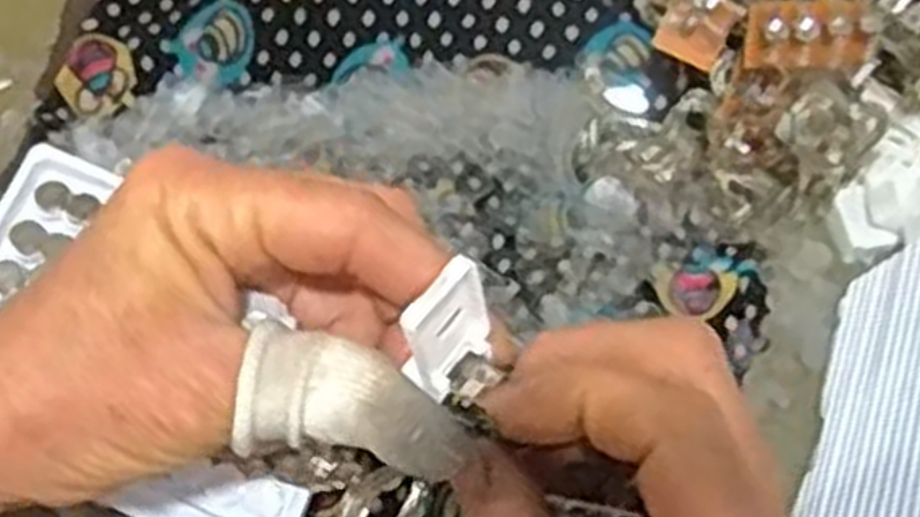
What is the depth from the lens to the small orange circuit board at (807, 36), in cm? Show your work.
Edge pixels: (743, 34), (873, 37)
Real size parallel to the image plane ≈ 4.3 cm
Size in the image = √((873 - 743)² + (37 - 34)²) = 130 px
Focal length ≈ 1190 px
Distance = focal length × real size / size in the image = 1190 × 4.3 / 130 = 39.4 cm
